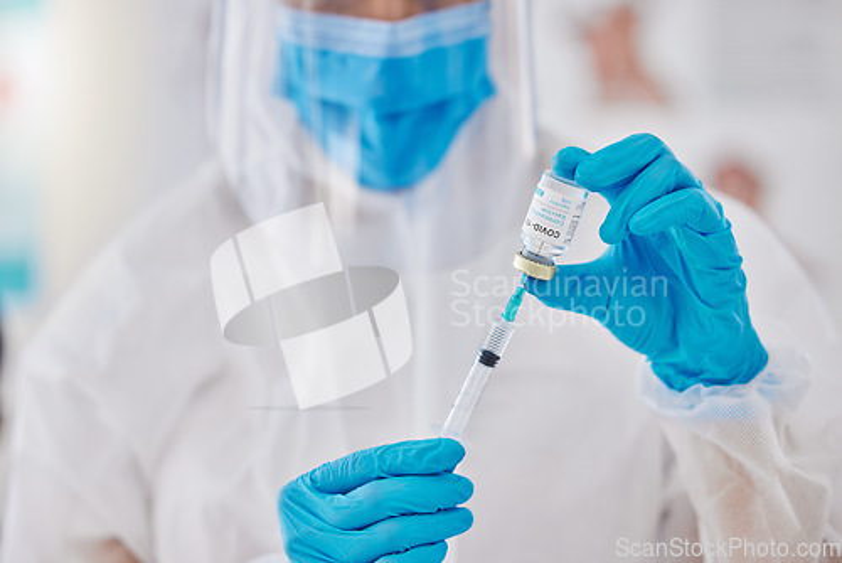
1. Along the viewing direction, how far away is the point at 179,204, in inches?
About 30.3 inches
2. Let me check the distance from the blue latex glove at pixel 659,267 to the vial label at pixel 553,216. (in inches)
About 3.2 inches
3. What's the z-distance of the syringe at pixel 484,366 from the camera, in inches?
About 23.2 inches
4. Checking: how far is the vial label at pixel 553,216 from my camera right now, in inches?
About 21.2 inches
5. How far does the vaccine vial at pixel 549,225 sit from the syringe at pixel 484,366, in inches?
About 3.5 inches
6. Under 9 inches from the camera, the vaccine vial at pixel 549,225?
No
7. Depth of the blue latex glove at pixel 659,267 from the viewer, in inches?
About 23.3 inches
